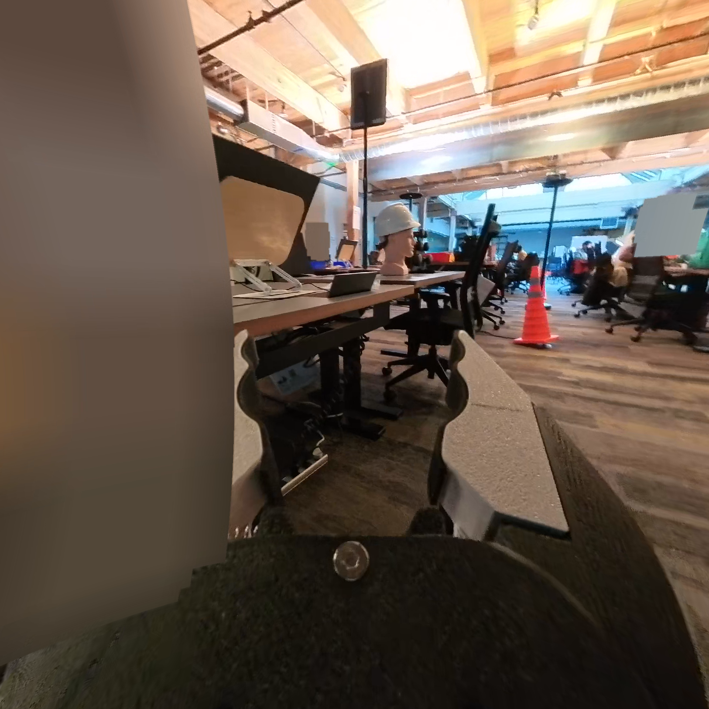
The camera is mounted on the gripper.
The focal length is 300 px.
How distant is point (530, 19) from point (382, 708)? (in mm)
5551 mm
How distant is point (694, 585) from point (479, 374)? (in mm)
1154 mm
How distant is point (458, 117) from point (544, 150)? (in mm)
1439 mm
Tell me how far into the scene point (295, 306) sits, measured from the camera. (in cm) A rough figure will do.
67 cm
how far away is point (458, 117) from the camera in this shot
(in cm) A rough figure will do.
470 cm
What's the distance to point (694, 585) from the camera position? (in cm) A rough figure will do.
73 cm
